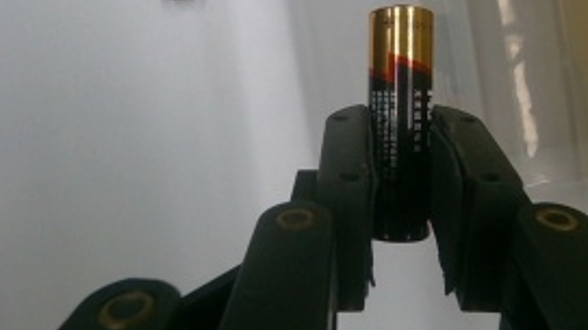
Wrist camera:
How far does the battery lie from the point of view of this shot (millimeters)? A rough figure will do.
102 mm.
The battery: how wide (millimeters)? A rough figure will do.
12 mm.
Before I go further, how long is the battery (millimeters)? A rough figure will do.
51 mm.
